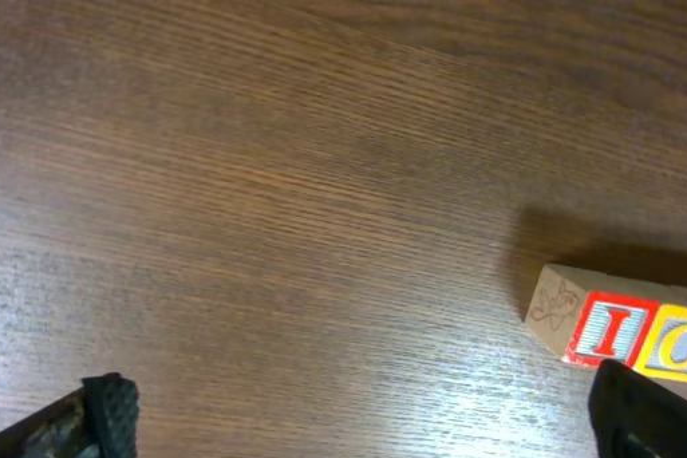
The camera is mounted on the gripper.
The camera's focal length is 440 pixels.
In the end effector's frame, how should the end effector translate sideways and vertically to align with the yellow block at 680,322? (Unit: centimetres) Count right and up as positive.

(12.5, -2.6)

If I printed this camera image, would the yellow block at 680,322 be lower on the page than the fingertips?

no

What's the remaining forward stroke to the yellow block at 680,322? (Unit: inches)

2.4

